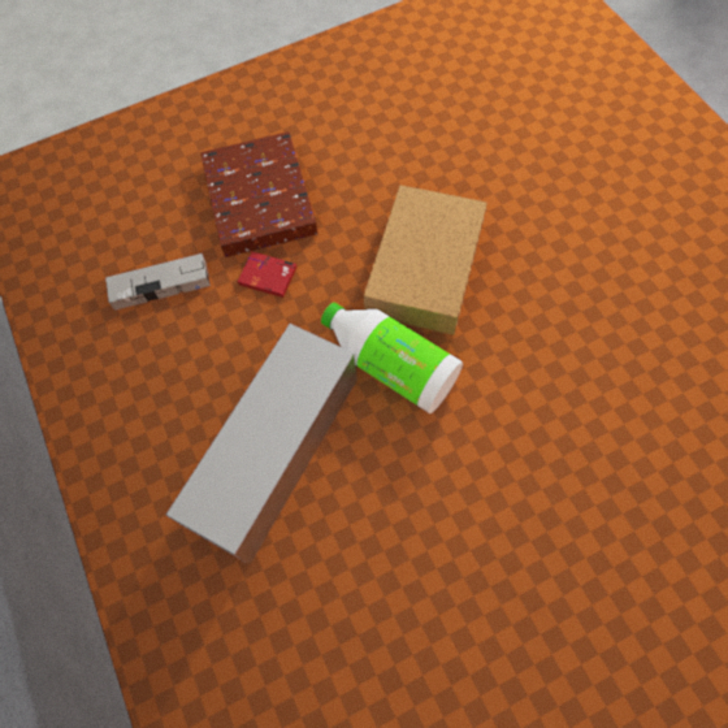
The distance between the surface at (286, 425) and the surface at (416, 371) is 15.2 centimetres.
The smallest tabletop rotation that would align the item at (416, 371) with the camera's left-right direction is 36 degrees.
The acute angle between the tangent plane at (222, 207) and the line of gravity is 90 degrees.
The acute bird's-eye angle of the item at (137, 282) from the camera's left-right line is 15 degrees.
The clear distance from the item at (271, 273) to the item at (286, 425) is 7.9 centimetres.
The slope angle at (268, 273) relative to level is 0 degrees.
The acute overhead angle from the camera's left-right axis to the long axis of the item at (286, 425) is 62 degrees.
